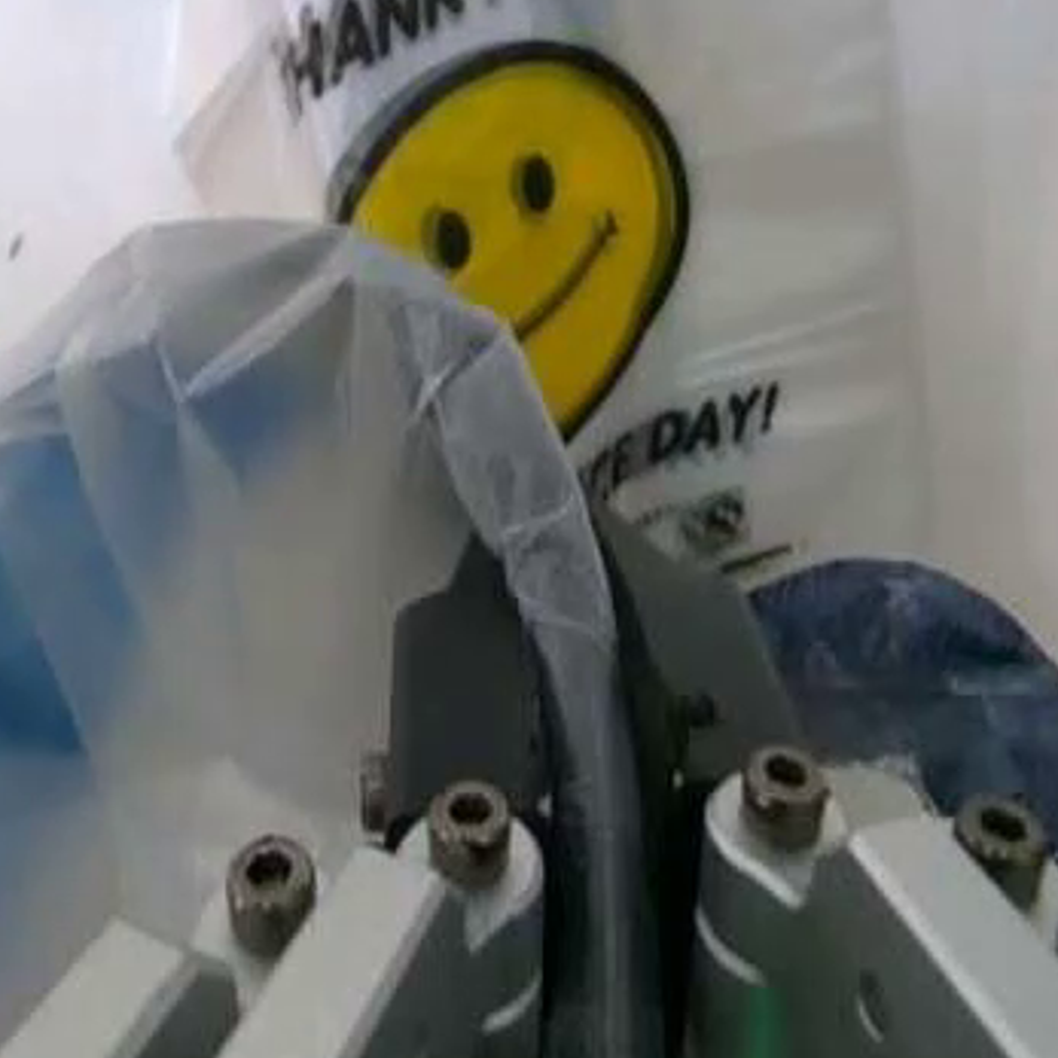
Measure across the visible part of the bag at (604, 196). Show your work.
Physical size ≈ 27.5 cm
Edges: (202, 196), (900, 196)
Size in pixels = 900 - 202 = 698 px
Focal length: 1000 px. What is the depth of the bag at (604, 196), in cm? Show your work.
Distance from the camera = focal length · physical size / size in pixels = 1000 · 27.5 / 698 = 39.4 cm
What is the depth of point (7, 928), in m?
0.17
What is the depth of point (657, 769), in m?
0.09
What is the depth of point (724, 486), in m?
0.42
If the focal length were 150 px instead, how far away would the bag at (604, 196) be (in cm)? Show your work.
Distance from the camera = focal length · physical size / size in pixels = 150 · 27.5 / 698 = 5.9 cm
